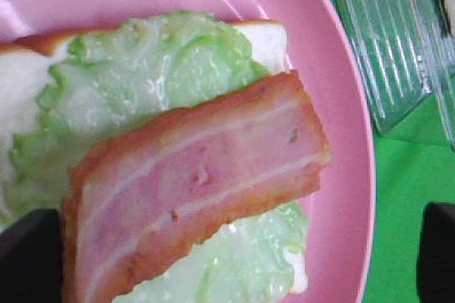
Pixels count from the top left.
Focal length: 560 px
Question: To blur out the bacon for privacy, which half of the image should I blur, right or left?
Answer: Left

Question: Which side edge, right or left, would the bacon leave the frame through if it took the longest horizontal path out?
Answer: Right

